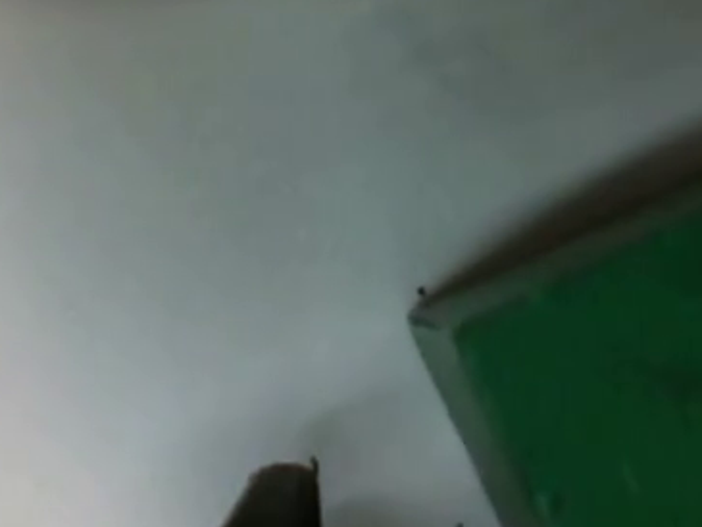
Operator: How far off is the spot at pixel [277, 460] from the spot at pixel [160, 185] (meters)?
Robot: 0.033m
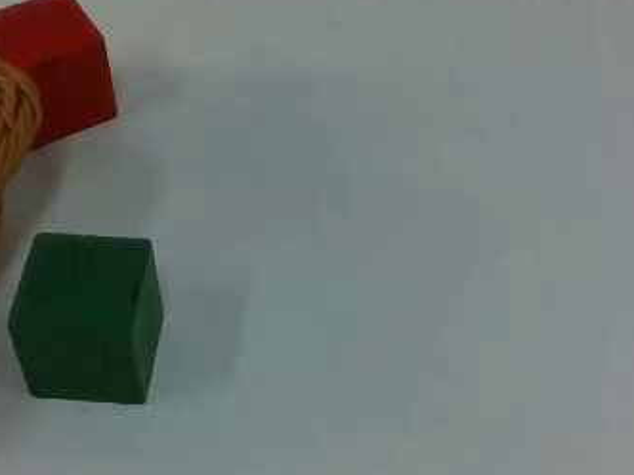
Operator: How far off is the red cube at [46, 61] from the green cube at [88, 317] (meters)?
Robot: 0.160m
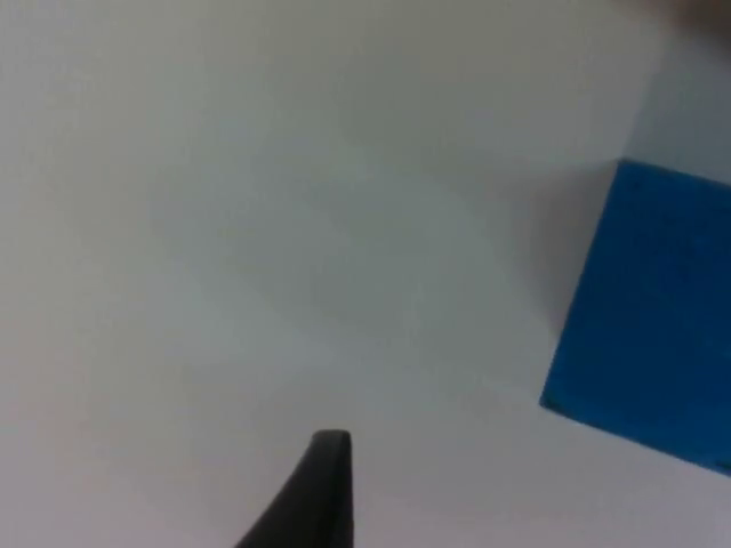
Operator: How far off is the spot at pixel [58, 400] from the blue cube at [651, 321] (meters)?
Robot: 0.203m
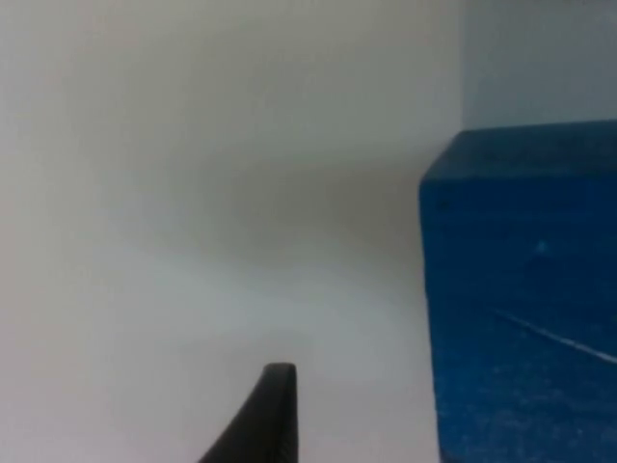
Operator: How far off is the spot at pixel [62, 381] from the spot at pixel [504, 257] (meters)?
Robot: 0.169m
